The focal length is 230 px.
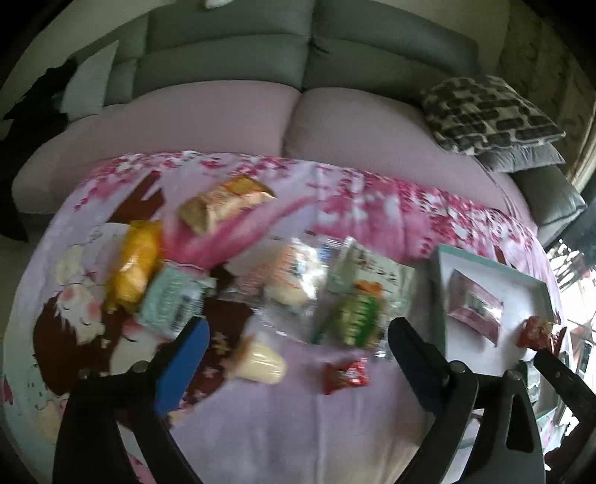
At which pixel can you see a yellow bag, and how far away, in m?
(136,266), 0.175 m

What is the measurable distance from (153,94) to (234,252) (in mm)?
845

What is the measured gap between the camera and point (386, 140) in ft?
1.362

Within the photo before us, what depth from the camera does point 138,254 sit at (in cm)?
17.8

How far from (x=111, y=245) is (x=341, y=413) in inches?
12.25

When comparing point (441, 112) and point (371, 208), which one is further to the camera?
point (441, 112)

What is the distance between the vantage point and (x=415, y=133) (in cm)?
44.4

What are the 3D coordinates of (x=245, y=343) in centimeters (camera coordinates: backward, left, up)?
(-16.8, 4.1, -6.8)

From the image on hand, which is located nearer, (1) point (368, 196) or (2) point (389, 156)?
(1) point (368, 196)

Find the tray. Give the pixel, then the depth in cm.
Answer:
[445, 298], 20.3 cm

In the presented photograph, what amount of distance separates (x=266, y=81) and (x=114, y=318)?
2.778ft

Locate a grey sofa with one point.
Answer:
(261, 56)

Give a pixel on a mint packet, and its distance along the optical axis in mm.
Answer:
(171, 302), 174 mm

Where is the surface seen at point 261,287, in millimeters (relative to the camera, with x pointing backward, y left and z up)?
(-181, 29, -25)

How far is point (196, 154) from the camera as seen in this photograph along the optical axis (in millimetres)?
336

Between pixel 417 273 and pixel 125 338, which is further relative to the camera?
pixel 417 273

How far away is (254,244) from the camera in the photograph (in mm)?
245

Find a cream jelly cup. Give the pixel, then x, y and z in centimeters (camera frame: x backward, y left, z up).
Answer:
[263,361], at (-15.8, 2.6, -7.9)

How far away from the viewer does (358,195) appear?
1.002ft

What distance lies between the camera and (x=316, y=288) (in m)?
0.199

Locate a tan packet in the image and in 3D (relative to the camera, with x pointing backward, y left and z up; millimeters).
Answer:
(224,203), at (-229, 77, 56)

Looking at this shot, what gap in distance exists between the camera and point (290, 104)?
59.1 centimetres

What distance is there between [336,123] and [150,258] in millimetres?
454
